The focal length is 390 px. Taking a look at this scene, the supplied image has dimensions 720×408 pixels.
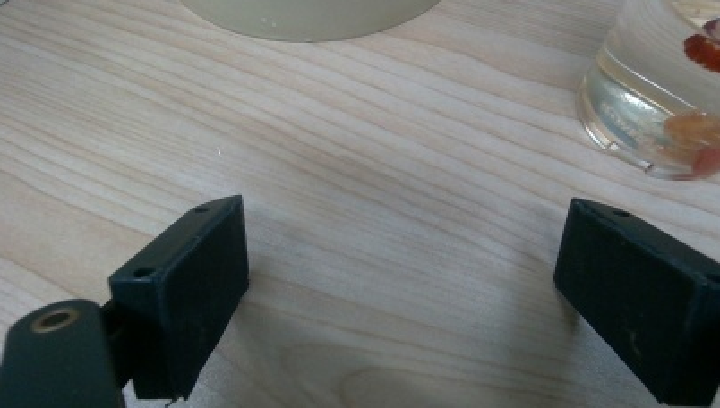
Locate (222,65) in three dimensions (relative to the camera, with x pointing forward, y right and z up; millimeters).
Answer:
(144, -51, 52)

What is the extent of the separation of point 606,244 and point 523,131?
0.196 feet

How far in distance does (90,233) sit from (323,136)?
7.5 cm

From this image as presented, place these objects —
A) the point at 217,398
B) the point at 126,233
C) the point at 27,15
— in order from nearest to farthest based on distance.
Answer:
the point at 217,398
the point at 126,233
the point at 27,15

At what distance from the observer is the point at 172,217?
11.6 centimetres

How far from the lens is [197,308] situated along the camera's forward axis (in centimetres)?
7.0

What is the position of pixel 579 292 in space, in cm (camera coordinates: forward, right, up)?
(8.4, 4.8, -1.9)

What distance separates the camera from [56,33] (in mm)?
155

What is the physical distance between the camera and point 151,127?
0.132 metres

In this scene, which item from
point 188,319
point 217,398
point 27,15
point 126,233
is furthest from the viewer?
point 27,15

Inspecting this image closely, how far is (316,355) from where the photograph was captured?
9.7cm

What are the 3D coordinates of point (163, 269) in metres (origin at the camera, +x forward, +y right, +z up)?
(0.061, -0.031, -0.010)

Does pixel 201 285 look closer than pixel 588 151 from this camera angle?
Yes

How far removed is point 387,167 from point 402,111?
2.3 centimetres

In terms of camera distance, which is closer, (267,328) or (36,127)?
(267,328)

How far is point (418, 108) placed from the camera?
132mm

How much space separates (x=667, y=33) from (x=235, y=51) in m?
0.134

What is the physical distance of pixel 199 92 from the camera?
5.44 inches

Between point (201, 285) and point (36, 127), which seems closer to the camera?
point (201, 285)

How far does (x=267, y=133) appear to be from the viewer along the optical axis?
5.08 inches

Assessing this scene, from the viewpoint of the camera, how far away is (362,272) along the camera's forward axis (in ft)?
0.348

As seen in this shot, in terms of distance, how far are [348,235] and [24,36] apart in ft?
0.517
